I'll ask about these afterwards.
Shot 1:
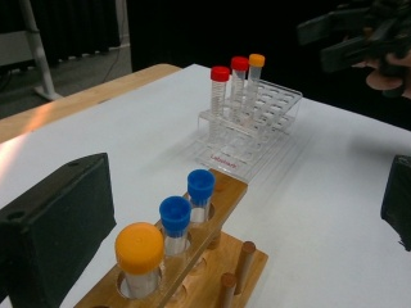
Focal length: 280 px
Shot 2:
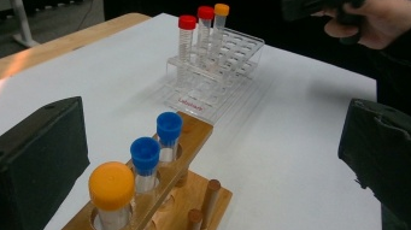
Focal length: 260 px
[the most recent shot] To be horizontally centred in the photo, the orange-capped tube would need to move right.
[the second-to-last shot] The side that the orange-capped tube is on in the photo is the left.
